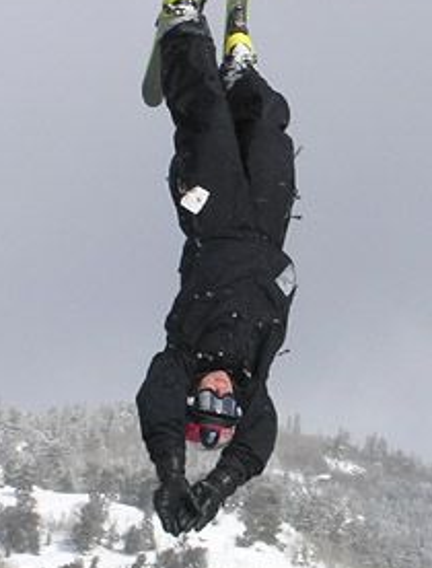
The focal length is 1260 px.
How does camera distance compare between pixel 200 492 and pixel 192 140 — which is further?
pixel 192 140

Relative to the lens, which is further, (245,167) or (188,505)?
(245,167)

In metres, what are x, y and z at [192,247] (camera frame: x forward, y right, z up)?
(6.96, -0.13, 0.20)

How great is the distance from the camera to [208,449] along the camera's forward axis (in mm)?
6449

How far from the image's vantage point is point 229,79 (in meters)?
7.60

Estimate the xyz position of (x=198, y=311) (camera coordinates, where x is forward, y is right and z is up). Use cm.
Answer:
(662, -9, -15)

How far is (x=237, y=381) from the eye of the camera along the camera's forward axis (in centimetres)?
663

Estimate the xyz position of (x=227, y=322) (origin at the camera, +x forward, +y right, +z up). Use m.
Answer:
(6.55, 0.06, -0.20)

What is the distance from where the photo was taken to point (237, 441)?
6.41m

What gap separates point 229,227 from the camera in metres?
6.87

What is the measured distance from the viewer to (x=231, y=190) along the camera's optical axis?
6910 mm

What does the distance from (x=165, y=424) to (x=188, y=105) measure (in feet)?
6.52

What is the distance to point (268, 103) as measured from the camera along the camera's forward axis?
291 inches

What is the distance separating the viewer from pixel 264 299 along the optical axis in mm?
6747

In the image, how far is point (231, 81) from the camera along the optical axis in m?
7.57

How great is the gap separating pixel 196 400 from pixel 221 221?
1.05 metres

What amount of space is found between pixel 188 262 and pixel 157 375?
834mm

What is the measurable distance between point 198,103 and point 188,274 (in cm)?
100

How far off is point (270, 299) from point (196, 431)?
882 millimetres

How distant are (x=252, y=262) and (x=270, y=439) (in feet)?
3.16

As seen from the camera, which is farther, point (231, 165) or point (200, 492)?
point (231, 165)
